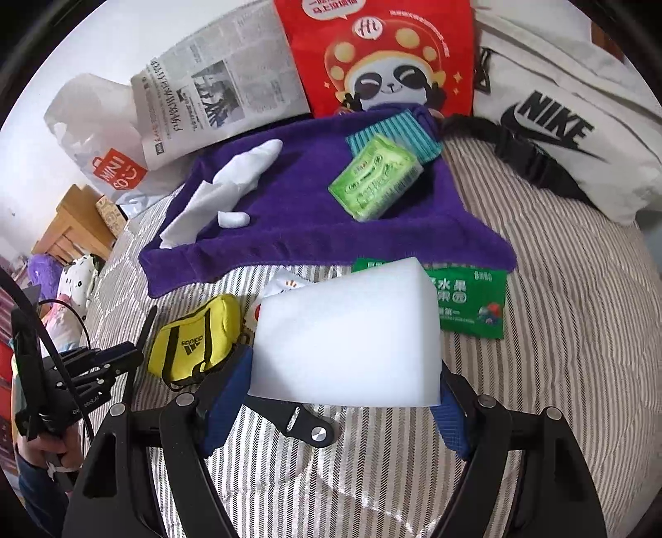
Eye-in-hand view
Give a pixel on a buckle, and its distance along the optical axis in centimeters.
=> (x=301, y=421), 16 cm
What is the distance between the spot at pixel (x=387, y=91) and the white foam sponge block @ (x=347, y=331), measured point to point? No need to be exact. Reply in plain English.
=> The direct distance between the spot at pixel (x=387, y=91) and the white foam sponge block @ (x=347, y=331) works out to 32 cm.
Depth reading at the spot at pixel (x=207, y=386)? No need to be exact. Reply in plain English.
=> The distance from the camera to the spot at pixel (x=207, y=386) is 7 cm.
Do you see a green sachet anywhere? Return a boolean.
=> true
